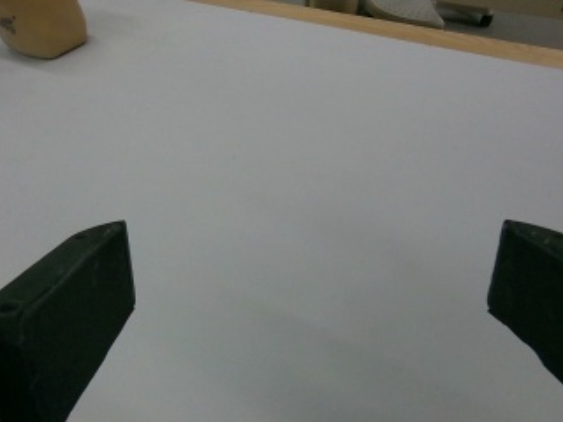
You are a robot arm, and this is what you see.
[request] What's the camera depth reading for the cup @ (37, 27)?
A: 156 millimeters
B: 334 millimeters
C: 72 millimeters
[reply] B: 334 millimeters
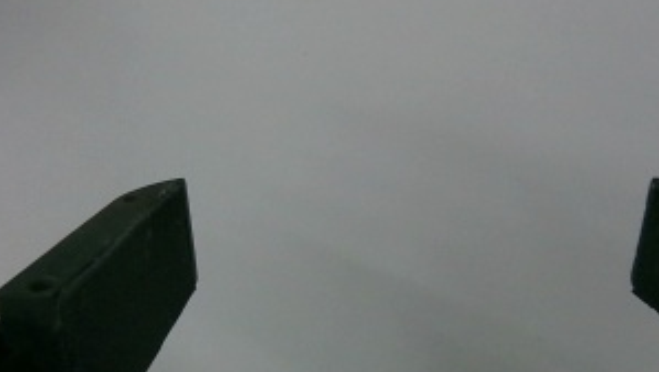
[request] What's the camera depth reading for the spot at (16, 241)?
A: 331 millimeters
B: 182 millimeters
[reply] B: 182 millimeters
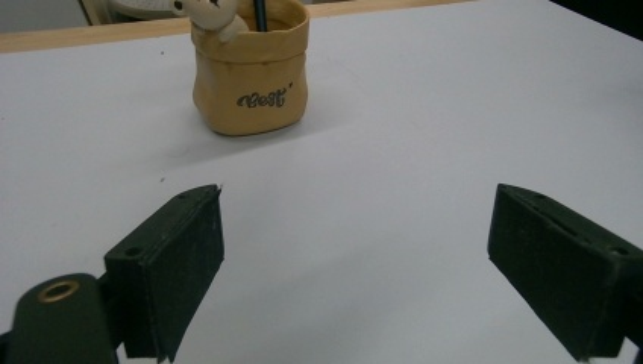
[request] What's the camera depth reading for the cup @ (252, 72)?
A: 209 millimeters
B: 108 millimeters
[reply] A: 209 millimeters
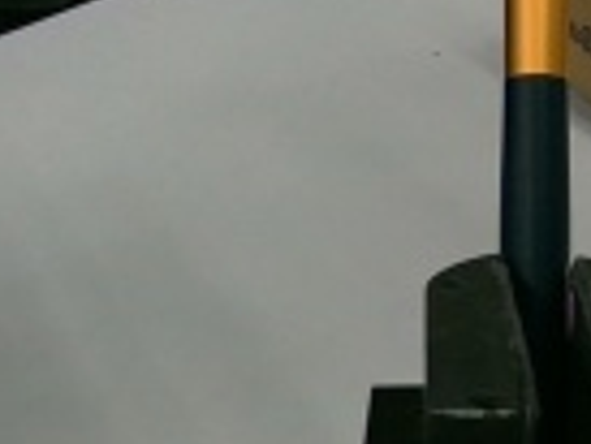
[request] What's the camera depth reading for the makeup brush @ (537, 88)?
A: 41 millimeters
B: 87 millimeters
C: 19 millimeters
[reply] B: 87 millimeters
